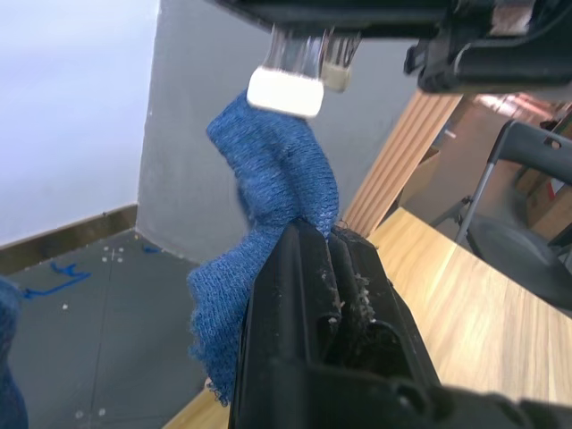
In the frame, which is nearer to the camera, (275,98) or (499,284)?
(275,98)

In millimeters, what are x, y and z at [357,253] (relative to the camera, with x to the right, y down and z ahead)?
(17, 9, 85)

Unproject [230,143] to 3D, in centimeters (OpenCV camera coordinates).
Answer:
(-1.8, -2.3, 11.1)

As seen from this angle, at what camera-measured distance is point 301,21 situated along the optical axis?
3.63 inches

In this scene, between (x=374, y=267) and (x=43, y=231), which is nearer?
(x=374, y=267)

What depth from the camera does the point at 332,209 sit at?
101 mm

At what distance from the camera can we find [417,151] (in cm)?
37.2

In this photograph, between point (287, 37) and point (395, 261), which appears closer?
point (287, 37)

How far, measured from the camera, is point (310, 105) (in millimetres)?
106

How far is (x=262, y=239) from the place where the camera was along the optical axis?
0.104m

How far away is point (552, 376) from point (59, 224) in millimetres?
1048

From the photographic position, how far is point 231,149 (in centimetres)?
11.0

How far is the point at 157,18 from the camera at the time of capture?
791 mm

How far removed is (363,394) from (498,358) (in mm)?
414

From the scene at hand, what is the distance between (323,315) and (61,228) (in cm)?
106.8

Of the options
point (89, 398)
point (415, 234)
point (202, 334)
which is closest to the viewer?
point (202, 334)

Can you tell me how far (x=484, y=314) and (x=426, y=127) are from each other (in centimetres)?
24.2

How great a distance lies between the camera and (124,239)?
1179 mm

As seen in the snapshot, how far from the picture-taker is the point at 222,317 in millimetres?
91

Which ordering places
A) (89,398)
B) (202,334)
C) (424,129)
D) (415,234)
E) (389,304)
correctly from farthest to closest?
(89,398), (415,234), (424,129), (202,334), (389,304)

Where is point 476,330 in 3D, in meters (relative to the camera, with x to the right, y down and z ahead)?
(0.219, 0.132, 0.403)

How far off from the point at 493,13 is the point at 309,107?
0.050 metres
